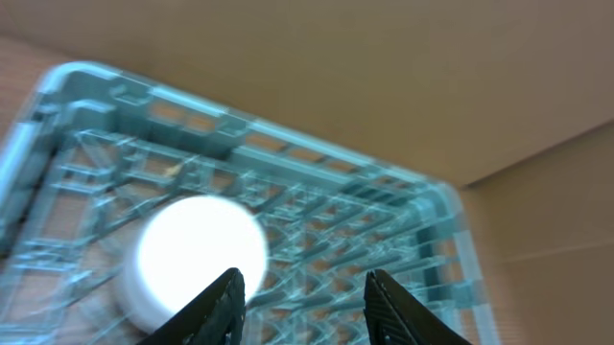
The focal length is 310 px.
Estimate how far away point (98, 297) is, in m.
0.263
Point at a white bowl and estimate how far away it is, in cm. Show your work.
Pixel: (200, 254)
Endpoints: (119, 282), (263, 232)
Apparent span = √((263 - 119)² + (282 - 232)²) = 152 px
Actual span ≈ 11.7 cm
Depth = focal length × actual span / apparent span = 310 × 11.7 / 152 = 23.9 cm
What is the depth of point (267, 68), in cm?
38.0
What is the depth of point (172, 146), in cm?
33.9
